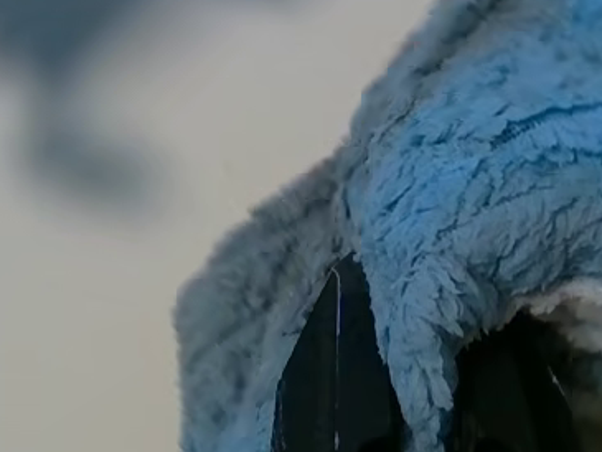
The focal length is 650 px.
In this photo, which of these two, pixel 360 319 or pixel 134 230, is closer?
pixel 360 319

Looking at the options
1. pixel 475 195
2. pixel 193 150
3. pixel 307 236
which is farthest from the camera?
pixel 193 150

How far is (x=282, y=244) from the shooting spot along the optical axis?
0.467 ft

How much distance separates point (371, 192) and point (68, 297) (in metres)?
0.11

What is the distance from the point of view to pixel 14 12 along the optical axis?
0.27 metres

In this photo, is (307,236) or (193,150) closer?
(307,236)

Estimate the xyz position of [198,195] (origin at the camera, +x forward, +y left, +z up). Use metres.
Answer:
(0.179, 0.027, 0.008)

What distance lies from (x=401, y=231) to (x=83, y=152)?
141 millimetres

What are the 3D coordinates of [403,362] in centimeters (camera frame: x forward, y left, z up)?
(8.8, -1.4, -1.9)

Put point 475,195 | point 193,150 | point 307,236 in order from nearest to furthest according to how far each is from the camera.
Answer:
point 475,195 → point 307,236 → point 193,150

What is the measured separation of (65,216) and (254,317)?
0.303 ft

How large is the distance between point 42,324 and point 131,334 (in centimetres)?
3.5

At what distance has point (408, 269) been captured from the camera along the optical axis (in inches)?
3.84

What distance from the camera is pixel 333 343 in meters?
0.10

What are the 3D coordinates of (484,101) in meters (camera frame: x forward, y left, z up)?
(0.108, -0.031, 0.021)

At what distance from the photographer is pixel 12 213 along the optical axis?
218mm

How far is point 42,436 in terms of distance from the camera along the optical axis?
0.17 metres

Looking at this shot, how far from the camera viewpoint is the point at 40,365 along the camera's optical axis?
18.2 centimetres

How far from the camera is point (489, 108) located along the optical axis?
4.20 inches

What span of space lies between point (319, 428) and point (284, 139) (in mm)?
101

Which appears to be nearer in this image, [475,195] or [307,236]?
[475,195]

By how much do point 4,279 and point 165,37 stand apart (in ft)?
0.30

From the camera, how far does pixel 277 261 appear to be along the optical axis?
0.464 ft
